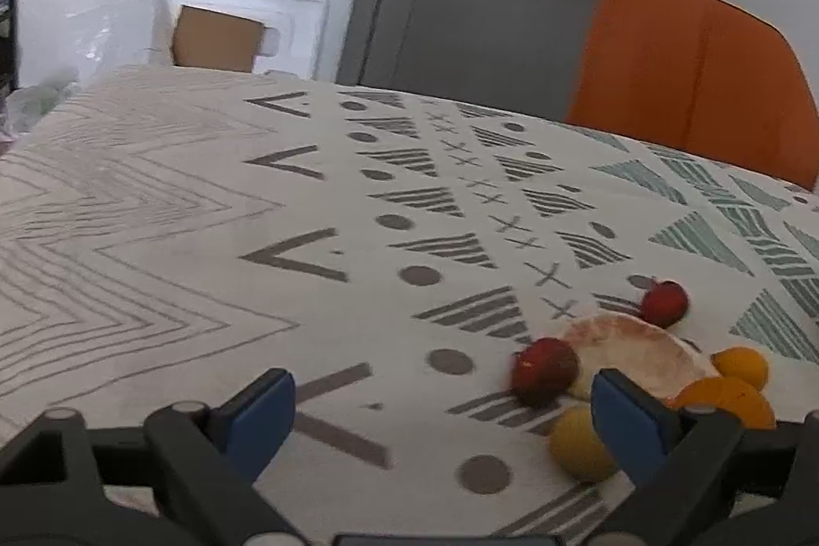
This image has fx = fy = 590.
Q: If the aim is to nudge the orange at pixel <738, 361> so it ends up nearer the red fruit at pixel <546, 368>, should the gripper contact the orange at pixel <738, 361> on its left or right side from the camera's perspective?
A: right
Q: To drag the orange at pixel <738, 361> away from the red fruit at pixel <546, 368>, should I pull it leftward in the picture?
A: no
